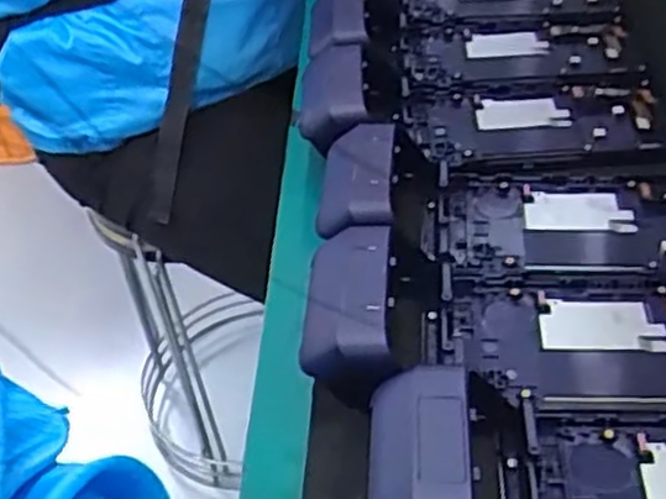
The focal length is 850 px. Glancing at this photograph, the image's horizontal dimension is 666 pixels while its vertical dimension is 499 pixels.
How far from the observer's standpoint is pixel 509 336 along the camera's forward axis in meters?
0.394

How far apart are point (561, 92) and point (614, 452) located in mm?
266

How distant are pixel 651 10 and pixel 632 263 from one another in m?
0.286

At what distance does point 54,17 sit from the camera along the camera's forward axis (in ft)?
2.542

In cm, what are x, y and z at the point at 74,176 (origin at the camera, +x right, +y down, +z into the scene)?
(-26.3, -7.5, 87.0)

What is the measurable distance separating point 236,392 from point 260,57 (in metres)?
0.791

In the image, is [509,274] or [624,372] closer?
[624,372]

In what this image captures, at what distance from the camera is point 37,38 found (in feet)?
2.596

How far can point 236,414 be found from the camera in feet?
4.869

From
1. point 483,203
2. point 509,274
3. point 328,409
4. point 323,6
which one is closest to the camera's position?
point 328,409

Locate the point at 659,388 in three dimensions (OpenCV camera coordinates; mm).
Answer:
(142, 61, 364)

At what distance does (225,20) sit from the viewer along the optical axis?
0.806 metres

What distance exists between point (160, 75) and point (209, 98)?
0.052 m

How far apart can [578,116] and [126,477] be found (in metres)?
0.351

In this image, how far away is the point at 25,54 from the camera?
31.85 inches

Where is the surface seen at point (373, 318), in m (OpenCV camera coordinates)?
(0.017, 0.029, 0.352)

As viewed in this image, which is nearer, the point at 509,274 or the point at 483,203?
the point at 509,274

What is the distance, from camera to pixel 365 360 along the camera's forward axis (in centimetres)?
34.8

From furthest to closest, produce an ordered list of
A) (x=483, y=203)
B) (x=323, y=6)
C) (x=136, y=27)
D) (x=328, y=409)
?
1. (x=136, y=27)
2. (x=323, y=6)
3. (x=483, y=203)
4. (x=328, y=409)

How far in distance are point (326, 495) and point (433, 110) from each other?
0.898 ft

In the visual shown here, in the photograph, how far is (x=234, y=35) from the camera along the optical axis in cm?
81.4

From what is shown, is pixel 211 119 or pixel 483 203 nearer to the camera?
pixel 483 203

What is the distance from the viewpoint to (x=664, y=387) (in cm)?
36.4
